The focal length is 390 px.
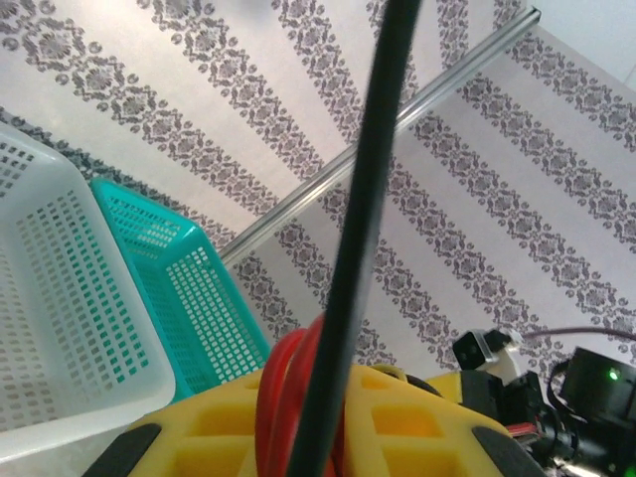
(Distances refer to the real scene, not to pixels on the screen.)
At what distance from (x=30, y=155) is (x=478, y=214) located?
2.516 feet

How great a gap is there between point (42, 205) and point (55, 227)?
3.7cm

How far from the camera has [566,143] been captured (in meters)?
0.781

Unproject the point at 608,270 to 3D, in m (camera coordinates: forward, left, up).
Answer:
(0.708, -0.544, -0.053)

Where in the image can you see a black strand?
[368,199]

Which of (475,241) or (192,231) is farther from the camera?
(475,241)

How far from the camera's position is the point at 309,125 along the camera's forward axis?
30.68 inches

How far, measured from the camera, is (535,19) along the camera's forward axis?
849mm

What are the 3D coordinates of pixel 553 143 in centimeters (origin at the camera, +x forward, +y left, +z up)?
(79.1, -49.4, 20.1)

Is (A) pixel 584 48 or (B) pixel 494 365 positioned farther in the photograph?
(A) pixel 584 48

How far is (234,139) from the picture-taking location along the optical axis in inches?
27.43

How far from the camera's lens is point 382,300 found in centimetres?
83.8

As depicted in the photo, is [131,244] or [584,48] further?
[584,48]

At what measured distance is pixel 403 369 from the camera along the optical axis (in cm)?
79.0

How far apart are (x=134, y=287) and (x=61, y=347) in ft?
0.307

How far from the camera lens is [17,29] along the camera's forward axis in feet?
1.318

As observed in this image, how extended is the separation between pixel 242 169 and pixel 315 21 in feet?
0.984

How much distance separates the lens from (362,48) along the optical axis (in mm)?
693
